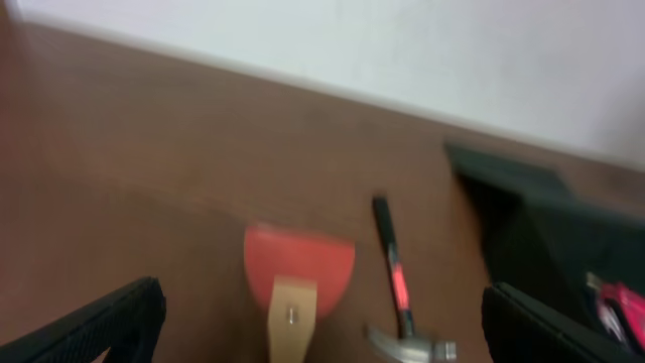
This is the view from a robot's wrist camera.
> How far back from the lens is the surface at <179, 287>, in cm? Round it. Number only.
25
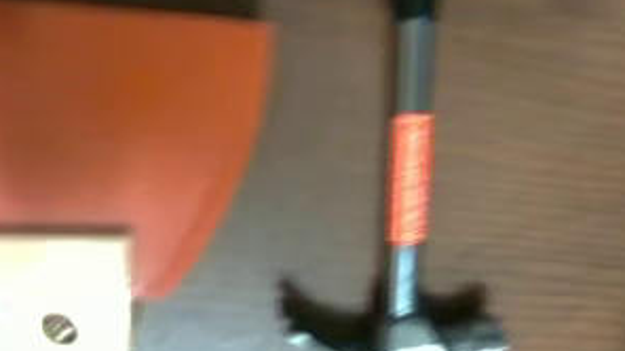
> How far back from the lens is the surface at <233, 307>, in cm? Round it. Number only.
20
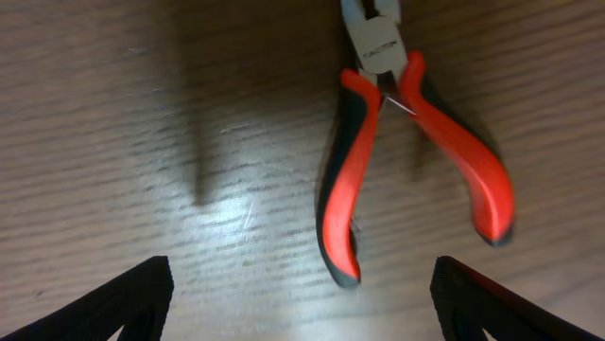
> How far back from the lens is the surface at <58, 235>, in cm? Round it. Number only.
12
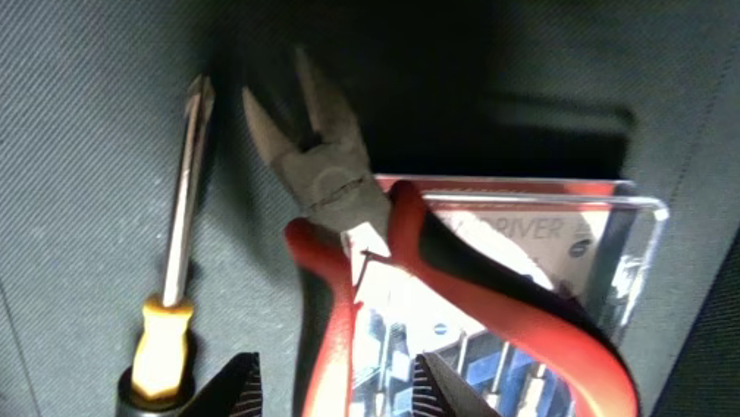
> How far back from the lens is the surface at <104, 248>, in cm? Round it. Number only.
10
